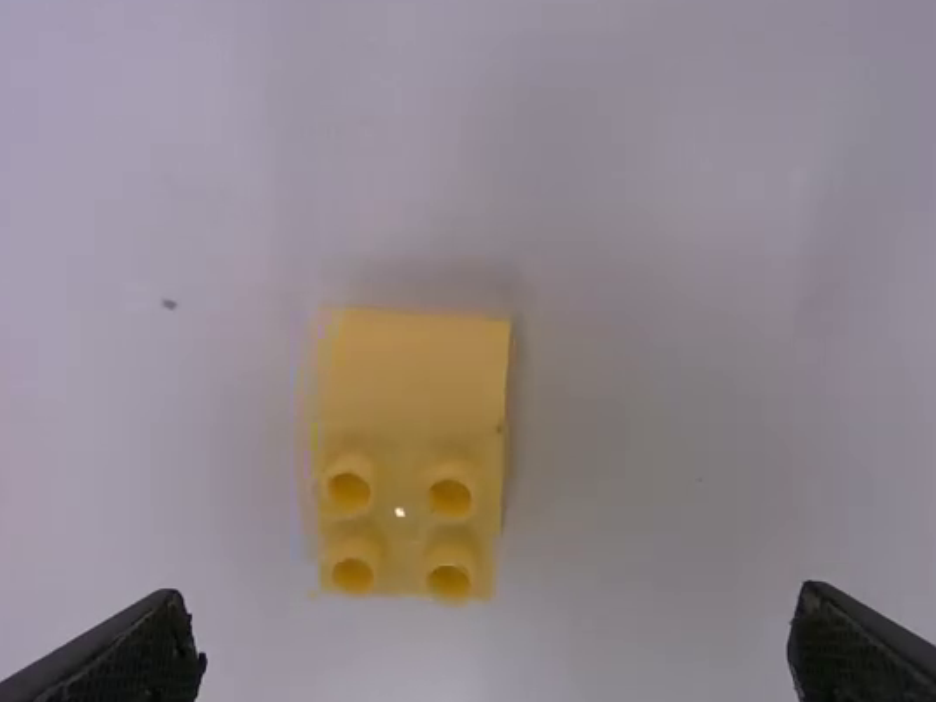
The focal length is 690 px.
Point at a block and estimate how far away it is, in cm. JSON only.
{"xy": [409, 454], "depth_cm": 10.8}
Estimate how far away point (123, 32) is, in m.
0.11
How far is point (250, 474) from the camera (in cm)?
13.6
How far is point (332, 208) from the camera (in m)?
0.12
